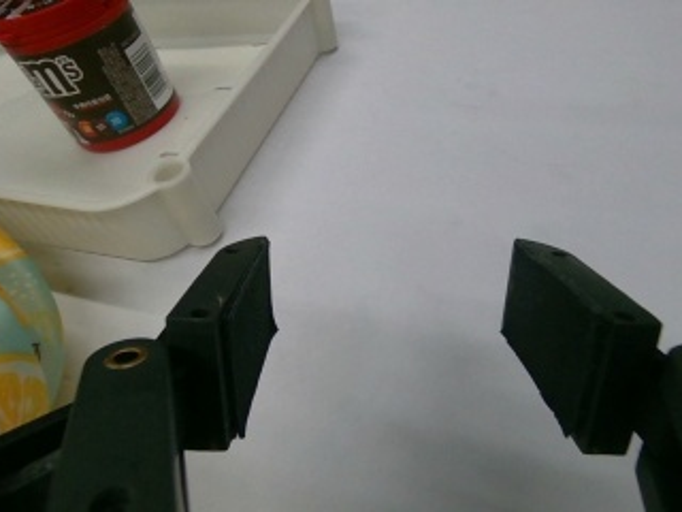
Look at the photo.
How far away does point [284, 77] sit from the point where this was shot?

Along the camera's viewing axis, point [284, 77] is 248 millimetres out.

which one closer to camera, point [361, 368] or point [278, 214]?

Between point [361, 368] and point [278, 214], the one more in the foreground is point [361, 368].

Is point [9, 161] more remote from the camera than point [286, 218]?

Yep.

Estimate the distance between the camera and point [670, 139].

The photo places point [670, 139] at a depth of 191 millimetres.

